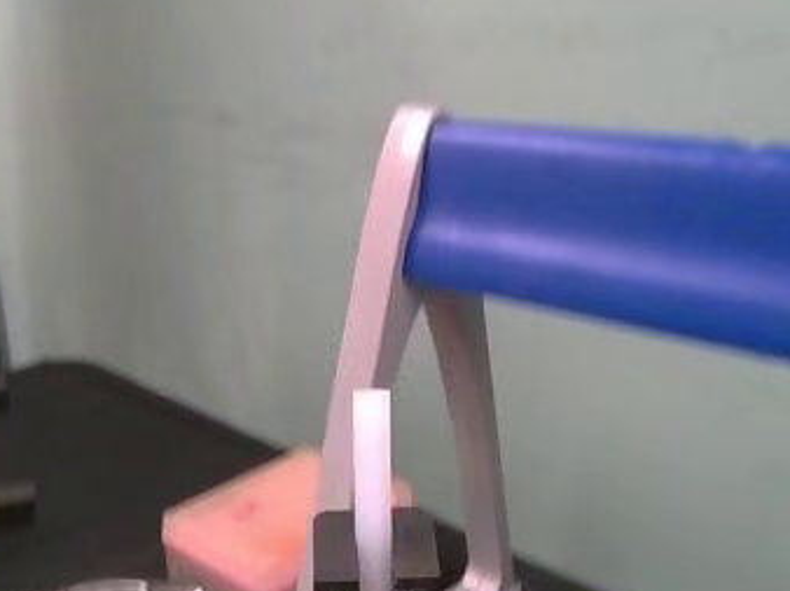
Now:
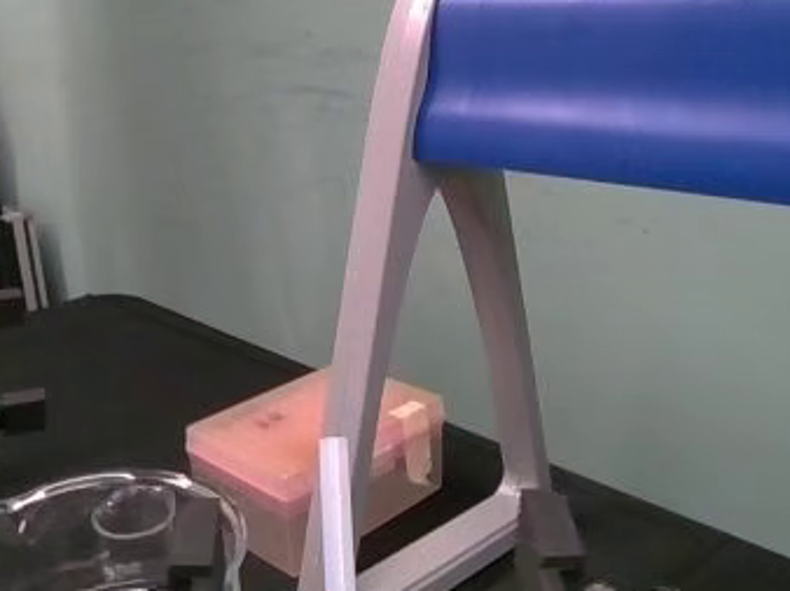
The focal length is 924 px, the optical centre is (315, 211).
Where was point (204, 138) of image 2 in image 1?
[160, 199]
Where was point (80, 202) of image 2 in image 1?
[27, 253]
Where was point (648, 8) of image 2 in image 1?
[629, 164]
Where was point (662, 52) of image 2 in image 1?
[642, 206]
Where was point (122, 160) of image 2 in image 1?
[74, 214]
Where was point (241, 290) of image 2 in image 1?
[191, 351]
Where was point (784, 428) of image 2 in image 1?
[720, 510]
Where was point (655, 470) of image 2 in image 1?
[598, 545]
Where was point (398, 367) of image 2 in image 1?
hidden
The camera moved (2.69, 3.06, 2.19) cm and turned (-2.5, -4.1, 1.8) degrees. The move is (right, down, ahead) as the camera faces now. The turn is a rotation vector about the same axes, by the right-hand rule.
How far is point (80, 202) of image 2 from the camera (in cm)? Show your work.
Match in image 1: (27, 253)
Lens distortion: small
Without the rotation = (27, 253) rotated by (2.5, 4.1, -1.8) degrees = (99, 220)
Disparity in x = 99 - 80 = 19 px
Pixels from centre = 99 - 315 = -216 px
Depth = (focal length * move right - pixels from centre * move ahead) / disparity = (924 * 2.69 - (-216) * 2.19) / 19 = (2485.56 - (-473.04)) / 19 = 2958.6 / 19 = 155.7 cm
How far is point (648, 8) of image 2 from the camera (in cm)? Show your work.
Match in image 1: (629, 164)
Lens distortion: small
Without the rotation = (629, 164) rotated by (2.5, 4.1, -1.8) degrees = (704, 110)
Disparity in y = 110 - 8 = 102 px
Pixels from centre = 110 - 211 = -101 px
Depth = (focal length * move down - pixels from centre * move ahead) / disparity = (924 * 3.06 - (-101) * 2.19) / 102 = (2827.44 - (-221.19)) / 102 = 3048.63 / 102 = 29.9 cm
